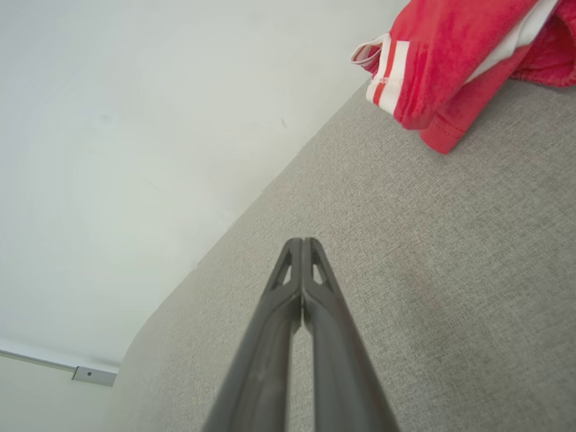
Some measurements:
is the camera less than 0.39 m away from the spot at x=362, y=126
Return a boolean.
True

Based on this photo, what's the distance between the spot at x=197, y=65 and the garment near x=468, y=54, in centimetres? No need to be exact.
44

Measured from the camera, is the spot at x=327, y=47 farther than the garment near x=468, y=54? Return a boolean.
True

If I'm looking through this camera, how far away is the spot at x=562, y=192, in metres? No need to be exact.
0.12

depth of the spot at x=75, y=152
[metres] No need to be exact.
0.55

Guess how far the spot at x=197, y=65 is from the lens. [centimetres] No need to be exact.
46

